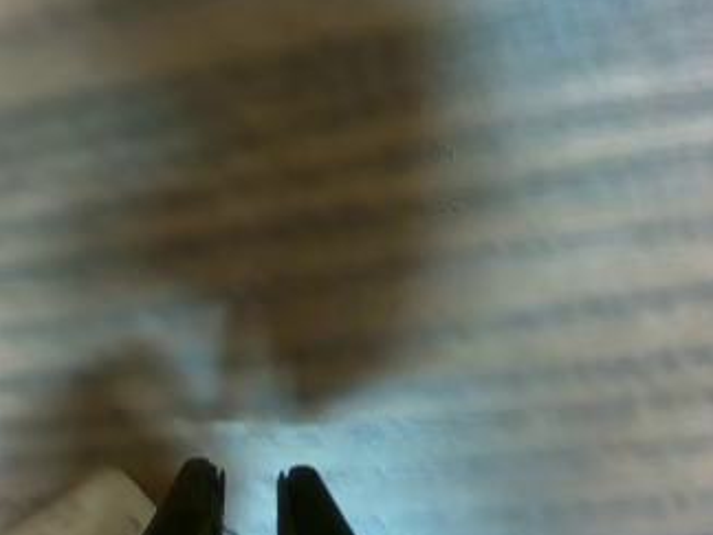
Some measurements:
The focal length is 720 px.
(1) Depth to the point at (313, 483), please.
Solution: It's roughly 8.7 cm from the lens.
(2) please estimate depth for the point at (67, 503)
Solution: Approximately 10.8 cm.
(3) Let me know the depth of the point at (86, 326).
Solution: It's roughly 10.2 cm from the lens.
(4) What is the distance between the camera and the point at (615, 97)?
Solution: Around 9.5 cm.
